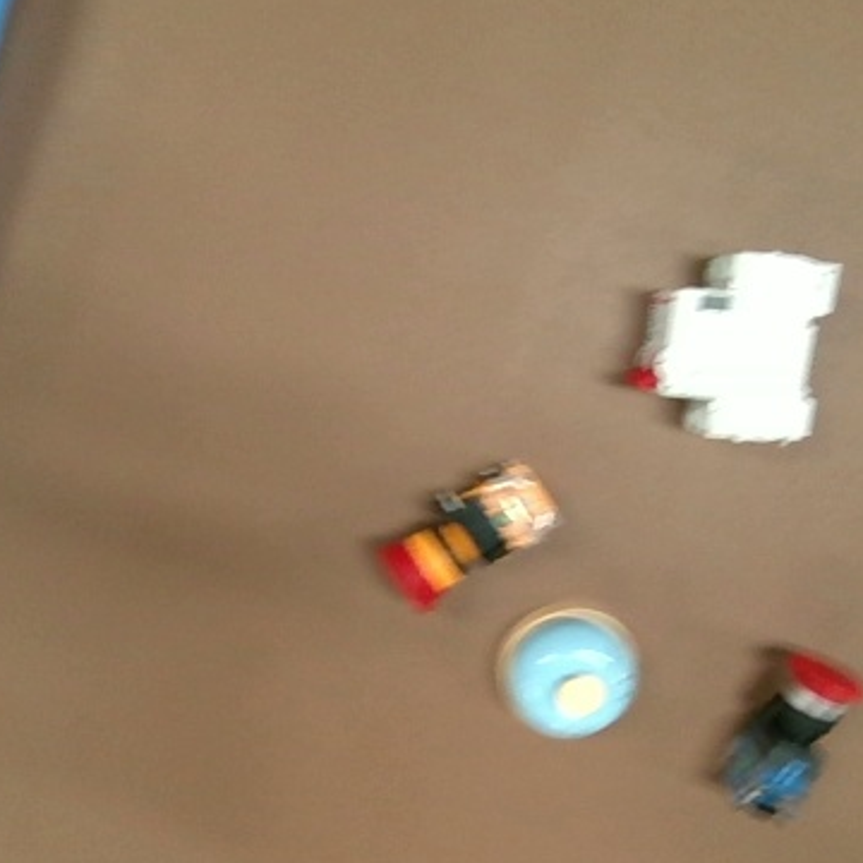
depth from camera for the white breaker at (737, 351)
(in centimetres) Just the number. 39
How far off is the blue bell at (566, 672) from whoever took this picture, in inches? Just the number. 17
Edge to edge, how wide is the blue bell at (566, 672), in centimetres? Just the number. 7
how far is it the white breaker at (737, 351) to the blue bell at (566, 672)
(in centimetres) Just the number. 16
